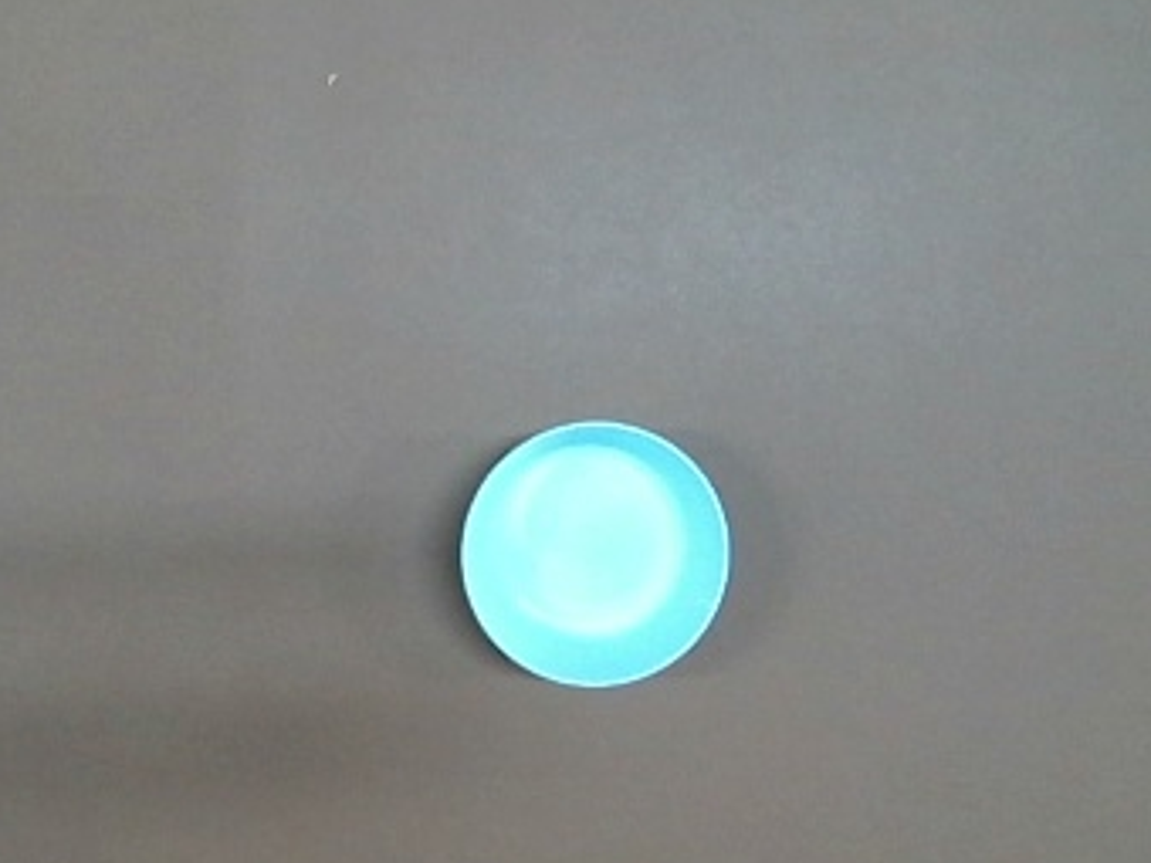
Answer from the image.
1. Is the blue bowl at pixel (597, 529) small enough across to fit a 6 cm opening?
No
